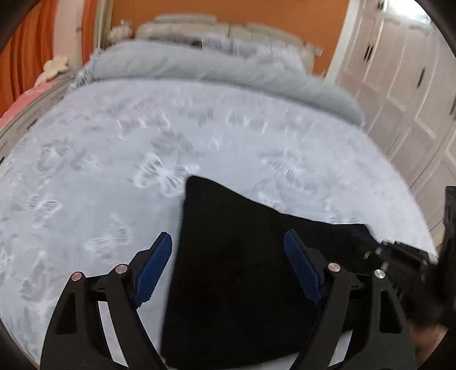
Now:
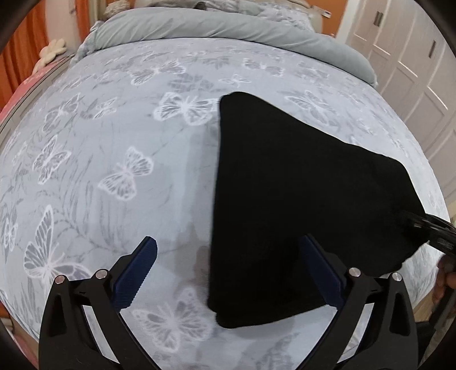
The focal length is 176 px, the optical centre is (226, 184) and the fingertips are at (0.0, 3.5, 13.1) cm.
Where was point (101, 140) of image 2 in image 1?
[88, 199]
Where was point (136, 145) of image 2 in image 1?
[118, 212]
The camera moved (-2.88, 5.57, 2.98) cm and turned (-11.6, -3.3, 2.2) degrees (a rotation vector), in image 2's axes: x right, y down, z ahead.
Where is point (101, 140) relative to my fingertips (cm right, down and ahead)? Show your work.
In image 1: (88, 199)
Lens distortion: too large to triangulate
Depth ≈ 21.6 cm
Right of the camera ≈ -19.6 cm
Down from the camera ≈ -6.9 cm
Offset = (right, down, depth) − fingertips = (-19.6, -6.9, 21.6) − (0.0, 3.5, 13.1) = (-19.6, -10.4, 8.5) cm
Would the fingertips close on that exact spot? no
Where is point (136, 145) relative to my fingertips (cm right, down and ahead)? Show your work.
In image 1: (118, 212)
Lens distortion: too large to triangulate
Depth ≈ 21.6 cm
Right of the camera ≈ -12.5 cm
Down from the camera ≈ -5.5 cm
Offset = (right, down, depth) − fingertips = (-12.5, -5.5, 21.6) − (0.0, 3.5, 13.1) = (-12.5, -9.0, 8.5) cm
Would the fingertips close on that exact spot? no
